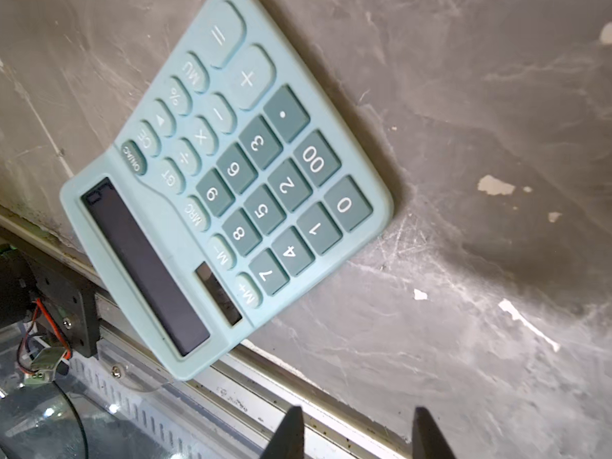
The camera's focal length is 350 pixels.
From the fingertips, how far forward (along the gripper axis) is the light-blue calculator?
3.5 in
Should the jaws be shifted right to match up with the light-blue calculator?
Nope
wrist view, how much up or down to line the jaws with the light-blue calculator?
Up by 1.1 in
